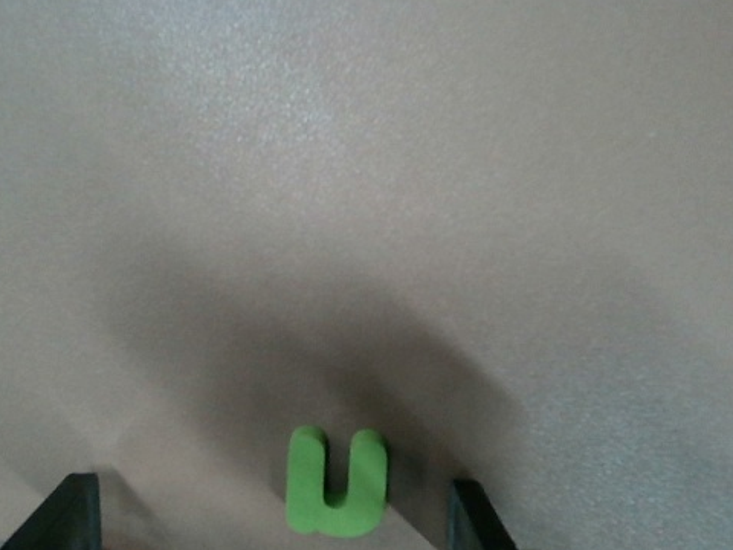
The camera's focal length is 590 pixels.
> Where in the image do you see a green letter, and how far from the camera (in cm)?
column 338, row 520, 14.0 centimeters
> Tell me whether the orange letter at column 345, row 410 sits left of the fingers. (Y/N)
Orange letter not visible
